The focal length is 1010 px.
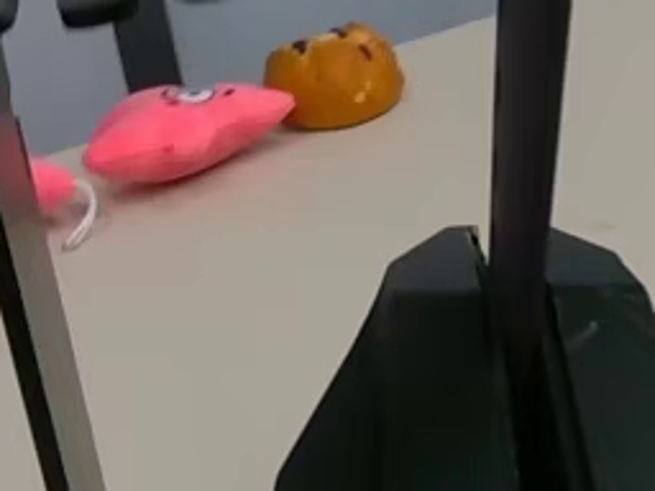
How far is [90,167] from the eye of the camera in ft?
1.736

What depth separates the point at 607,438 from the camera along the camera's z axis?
0.209 ft

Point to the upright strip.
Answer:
[49, 320]

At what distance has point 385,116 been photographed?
59.8cm

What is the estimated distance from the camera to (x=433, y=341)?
7.2 cm

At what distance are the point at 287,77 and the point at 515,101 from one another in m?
0.538

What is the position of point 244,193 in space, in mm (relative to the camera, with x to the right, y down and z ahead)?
(-42, -27, 522)

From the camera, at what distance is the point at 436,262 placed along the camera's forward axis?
8.2 cm

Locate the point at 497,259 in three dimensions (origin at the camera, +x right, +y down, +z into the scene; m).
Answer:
(0.012, 0.001, 0.072)

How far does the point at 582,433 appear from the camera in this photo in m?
0.064

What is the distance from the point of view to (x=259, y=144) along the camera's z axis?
590 mm

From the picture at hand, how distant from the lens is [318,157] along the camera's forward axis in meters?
0.556
